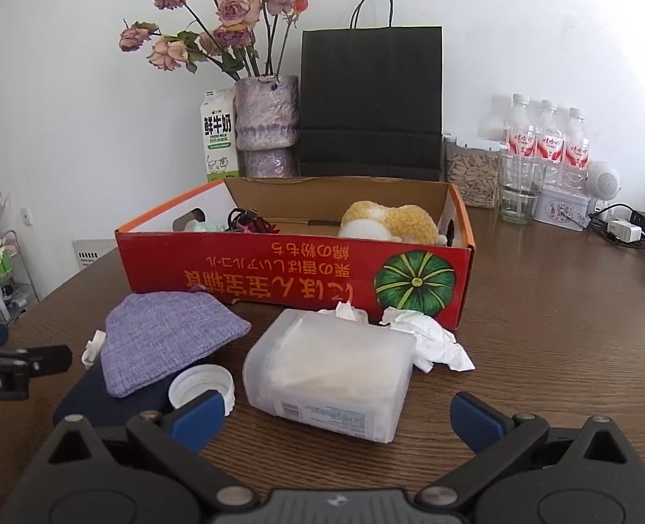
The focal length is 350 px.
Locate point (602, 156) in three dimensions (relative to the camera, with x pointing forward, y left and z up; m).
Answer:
(0.535, -0.579, 0.251)

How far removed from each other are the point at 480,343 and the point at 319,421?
0.14 meters

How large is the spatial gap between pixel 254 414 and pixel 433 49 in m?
0.58

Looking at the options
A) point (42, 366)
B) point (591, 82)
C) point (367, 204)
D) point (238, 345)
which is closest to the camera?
point (42, 366)

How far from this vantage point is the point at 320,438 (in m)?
0.17

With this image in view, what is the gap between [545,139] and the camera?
53.7 centimetres

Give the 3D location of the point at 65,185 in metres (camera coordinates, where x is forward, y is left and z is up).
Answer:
(0.997, 0.935, 0.315)

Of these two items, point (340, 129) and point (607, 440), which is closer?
point (607, 440)

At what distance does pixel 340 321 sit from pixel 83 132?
1148mm

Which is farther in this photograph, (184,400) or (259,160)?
(259,160)

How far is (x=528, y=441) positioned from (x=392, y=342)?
121mm

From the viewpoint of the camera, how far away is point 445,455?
15.6 centimetres

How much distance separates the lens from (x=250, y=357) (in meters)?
0.18

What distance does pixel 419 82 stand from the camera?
0.52 m

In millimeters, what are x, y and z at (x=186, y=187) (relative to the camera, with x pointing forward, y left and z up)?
(862, 357, 205)

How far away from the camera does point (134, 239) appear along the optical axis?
29.8 cm

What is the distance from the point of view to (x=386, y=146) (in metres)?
0.58

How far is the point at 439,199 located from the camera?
0.43 m

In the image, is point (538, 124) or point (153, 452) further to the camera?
point (538, 124)

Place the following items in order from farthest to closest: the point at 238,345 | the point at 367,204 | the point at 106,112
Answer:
the point at 106,112
the point at 367,204
the point at 238,345

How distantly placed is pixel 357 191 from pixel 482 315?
24.7 cm

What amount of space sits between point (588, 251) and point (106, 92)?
1220mm

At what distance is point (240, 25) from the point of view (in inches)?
18.64
